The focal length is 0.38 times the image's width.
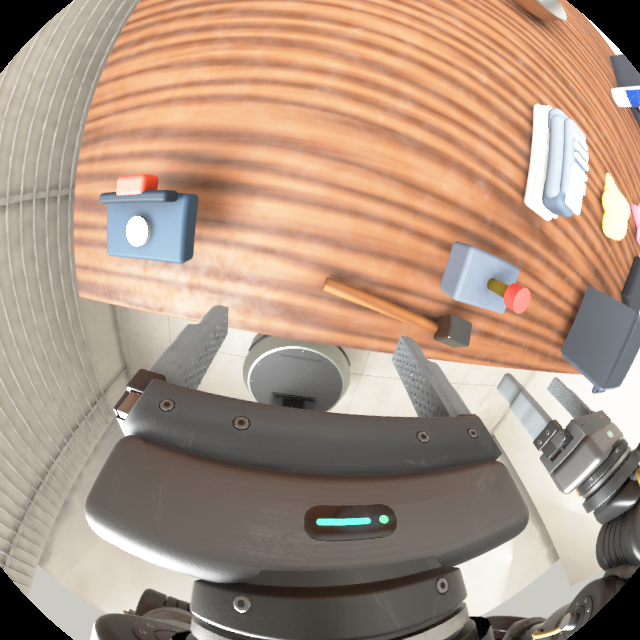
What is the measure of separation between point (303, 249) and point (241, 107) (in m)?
0.285

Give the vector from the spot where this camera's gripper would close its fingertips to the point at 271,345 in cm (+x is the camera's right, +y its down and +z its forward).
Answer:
(-21.3, 10.4, 91.5)

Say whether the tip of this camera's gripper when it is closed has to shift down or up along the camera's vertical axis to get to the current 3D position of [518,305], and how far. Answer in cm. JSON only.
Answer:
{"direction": "up", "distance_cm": 2.8}

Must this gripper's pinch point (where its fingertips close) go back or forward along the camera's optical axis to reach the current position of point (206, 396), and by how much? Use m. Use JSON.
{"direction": "back", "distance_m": 0.093}

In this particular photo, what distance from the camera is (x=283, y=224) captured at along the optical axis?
0.381 metres

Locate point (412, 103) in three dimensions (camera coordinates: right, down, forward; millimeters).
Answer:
(163, -380, 285)

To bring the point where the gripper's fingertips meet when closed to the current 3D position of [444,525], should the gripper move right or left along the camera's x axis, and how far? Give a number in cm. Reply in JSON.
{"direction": "right", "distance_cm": 3.0}

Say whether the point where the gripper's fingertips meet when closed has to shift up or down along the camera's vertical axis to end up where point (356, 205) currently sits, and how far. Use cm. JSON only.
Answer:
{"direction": "up", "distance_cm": 20.0}

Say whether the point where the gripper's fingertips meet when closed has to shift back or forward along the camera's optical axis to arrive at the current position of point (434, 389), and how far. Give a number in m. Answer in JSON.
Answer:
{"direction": "back", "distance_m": 0.046}

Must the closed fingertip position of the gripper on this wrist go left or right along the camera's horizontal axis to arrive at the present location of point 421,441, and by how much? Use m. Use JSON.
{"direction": "right", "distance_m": 0.032}

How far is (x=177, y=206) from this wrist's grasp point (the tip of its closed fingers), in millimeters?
266

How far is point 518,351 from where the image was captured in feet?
1.721

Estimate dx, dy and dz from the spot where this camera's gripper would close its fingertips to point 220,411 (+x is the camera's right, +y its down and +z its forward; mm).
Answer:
(-23, 14, -96)

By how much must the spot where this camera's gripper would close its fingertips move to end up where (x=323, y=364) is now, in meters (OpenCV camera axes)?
(0.019, 0.193, 0.941)

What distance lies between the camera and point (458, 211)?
373 millimetres

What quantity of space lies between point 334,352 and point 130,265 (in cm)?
89.5

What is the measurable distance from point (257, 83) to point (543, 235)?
26.97 inches

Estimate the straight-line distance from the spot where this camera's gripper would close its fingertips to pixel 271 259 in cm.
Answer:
29.0

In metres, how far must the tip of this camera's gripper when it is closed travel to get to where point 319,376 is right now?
1.004

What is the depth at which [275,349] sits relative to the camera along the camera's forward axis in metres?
1.052
